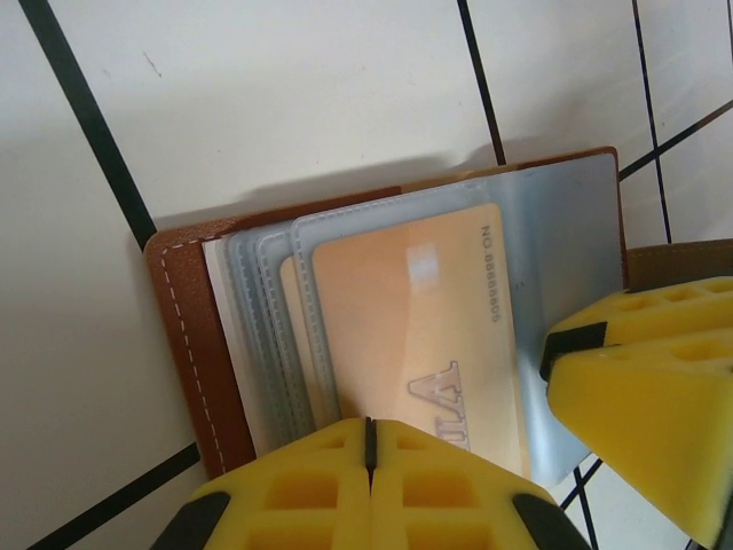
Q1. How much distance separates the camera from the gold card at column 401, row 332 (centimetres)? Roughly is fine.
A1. ~10 centimetres

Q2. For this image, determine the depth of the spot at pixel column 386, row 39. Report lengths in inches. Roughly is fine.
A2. ~4 inches

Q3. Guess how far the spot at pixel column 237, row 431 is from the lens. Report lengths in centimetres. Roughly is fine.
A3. ~9 centimetres

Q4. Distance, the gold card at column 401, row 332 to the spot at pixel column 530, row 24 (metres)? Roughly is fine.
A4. ~0.11 metres

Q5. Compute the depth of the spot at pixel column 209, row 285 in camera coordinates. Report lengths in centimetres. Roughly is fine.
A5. ~8 centimetres

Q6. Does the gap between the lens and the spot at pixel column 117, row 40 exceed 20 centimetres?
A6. No

